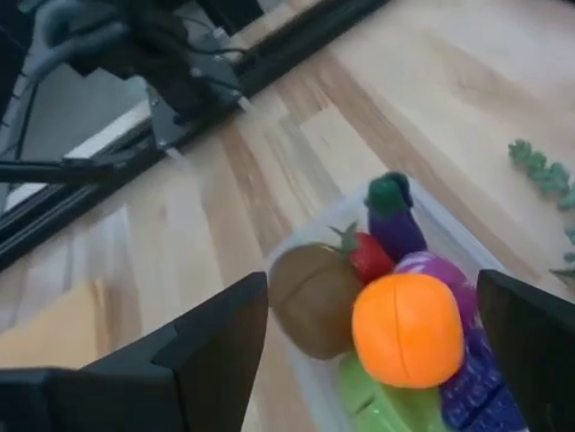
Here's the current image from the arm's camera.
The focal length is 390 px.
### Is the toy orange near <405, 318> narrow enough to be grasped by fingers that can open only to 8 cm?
yep

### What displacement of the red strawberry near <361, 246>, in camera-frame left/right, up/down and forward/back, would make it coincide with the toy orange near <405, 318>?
right 1.5 cm, down 2.6 cm, back 6.8 cm

